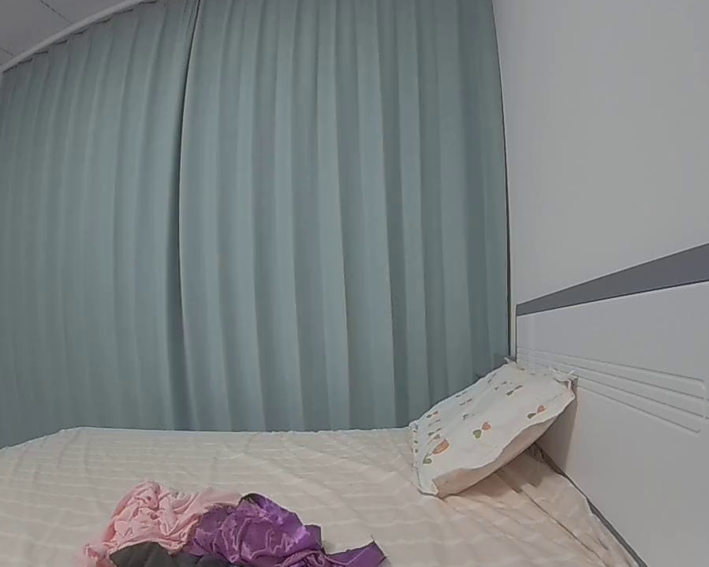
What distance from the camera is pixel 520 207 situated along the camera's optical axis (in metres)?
1.50

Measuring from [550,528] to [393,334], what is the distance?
4.197 feet

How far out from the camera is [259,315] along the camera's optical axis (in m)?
1.94

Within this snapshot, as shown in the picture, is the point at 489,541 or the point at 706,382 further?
the point at 489,541

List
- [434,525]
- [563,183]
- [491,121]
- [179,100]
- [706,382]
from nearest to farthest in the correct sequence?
[706,382], [434,525], [563,183], [491,121], [179,100]

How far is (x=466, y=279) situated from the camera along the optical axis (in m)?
1.82

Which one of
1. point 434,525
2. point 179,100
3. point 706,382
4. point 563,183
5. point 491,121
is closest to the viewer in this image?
point 706,382

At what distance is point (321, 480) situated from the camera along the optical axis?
0.93 meters

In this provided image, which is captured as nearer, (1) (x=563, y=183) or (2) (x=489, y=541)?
(2) (x=489, y=541)

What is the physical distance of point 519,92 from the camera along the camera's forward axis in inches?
57.75

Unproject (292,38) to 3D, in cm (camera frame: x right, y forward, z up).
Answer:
(-34.4, 210.6, 130.2)

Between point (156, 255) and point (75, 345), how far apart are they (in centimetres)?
75.0

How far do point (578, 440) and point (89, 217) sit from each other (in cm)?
257.0

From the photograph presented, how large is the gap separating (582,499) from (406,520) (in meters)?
0.35

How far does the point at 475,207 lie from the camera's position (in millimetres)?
1844

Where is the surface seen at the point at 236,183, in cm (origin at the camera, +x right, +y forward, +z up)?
(-57.5, 204.1, 49.9)

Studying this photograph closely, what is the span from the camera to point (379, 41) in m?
2.01

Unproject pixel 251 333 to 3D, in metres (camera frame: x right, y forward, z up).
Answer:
(-0.487, 1.927, -0.225)

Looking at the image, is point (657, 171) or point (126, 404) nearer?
point (657, 171)

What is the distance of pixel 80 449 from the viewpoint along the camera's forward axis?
1.33m

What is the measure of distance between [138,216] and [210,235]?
0.47 metres

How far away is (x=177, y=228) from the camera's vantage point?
6.841 ft

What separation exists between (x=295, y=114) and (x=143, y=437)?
1617 mm
